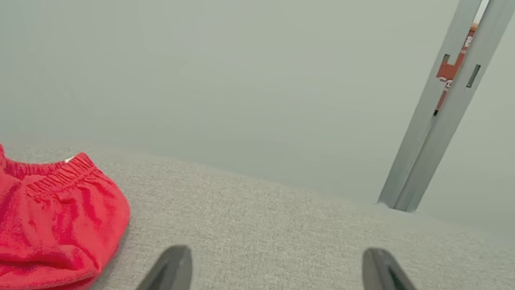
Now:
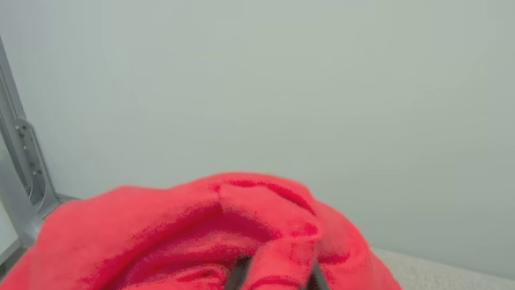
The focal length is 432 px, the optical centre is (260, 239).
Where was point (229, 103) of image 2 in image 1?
[54, 66]
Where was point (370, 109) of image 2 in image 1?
[177, 75]
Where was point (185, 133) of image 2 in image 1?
[12, 95]
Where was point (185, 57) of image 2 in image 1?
[11, 19]
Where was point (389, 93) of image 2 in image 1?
[191, 62]
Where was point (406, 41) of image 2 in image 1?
[200, 18]
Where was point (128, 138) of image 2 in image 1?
out of view
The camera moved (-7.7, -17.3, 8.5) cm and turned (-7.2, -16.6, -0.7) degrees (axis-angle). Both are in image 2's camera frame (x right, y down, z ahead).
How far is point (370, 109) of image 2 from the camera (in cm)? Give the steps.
In image 1: (177, 75)
Lens distortion: small
Corrected for the turn = (177, 75) rotated by (7.2, 16.6, 0.7) degrees = (305, 12)
Parallax in y = 12 - 109 = -97 px
Pixels from centre = 12 - 239 = -227 px
Depth = (focal length * move down - pixels from centre * move ahead) / parallax = (432 * (-17.3) - (-227) * 8.5) / (-97) = (-7473.6 - (-1929.5)) / (-97) = -5544.1 / (-97) = 57.2 cm
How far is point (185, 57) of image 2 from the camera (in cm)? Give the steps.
In image 1: (11, 19)
Lens distortion: too large to triangulate
Depth by eye ~ 59.6 cm
